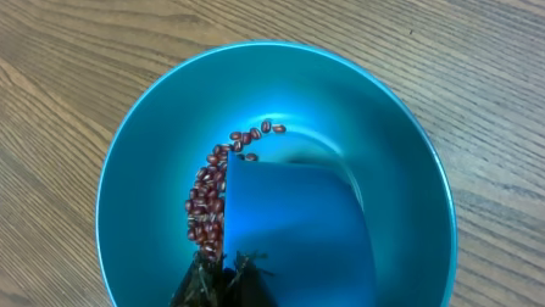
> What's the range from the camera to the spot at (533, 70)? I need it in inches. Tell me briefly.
The spot at (533, 70) is at a depth of 9.8 in.
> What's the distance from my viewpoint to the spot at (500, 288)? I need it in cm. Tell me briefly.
The spot at (500, 288) lies at roughly 24.7 cm from the camera.
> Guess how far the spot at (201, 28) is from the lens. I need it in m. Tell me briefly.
The camera sees the spot at (201, 28) at a depth of 0.303 m.
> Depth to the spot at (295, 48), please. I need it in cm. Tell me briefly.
Seen from the camera, the spot at (295, 48) lies at a depth of 17.4 cm.
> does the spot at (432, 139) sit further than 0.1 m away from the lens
yes
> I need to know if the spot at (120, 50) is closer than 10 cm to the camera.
no
